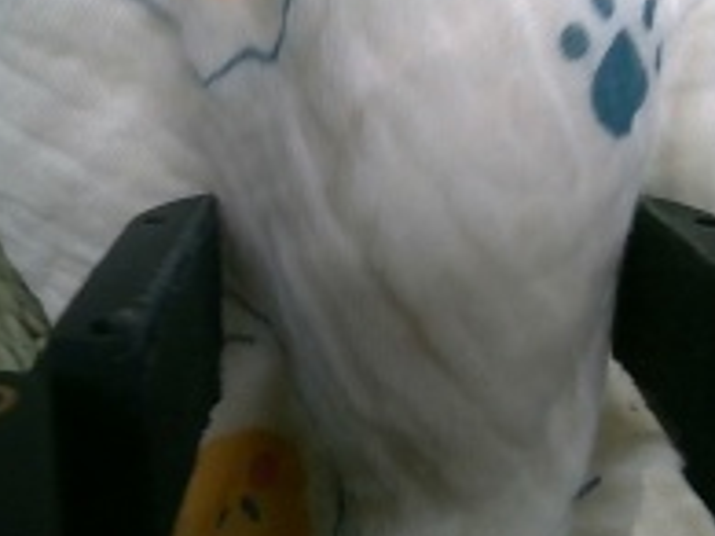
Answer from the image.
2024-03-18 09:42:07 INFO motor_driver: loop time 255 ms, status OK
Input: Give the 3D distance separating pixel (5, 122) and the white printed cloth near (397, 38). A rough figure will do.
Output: about 5 cm
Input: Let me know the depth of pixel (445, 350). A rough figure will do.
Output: about 8 cm
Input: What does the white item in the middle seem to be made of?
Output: It seems to be made of soft, thin cloth.
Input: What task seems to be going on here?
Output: Gripping or handling some fabric
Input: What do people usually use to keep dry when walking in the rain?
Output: An umbrella or a raincoat
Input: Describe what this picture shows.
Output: A close-up of white fabric with a blue paw print and other printed designs, bunched up between two dark gripper jaws.
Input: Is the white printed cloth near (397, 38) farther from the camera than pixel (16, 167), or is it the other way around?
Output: pixel (16, 167)
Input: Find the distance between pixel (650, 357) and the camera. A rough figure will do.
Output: about 9 cm
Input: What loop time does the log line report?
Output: 255 ms
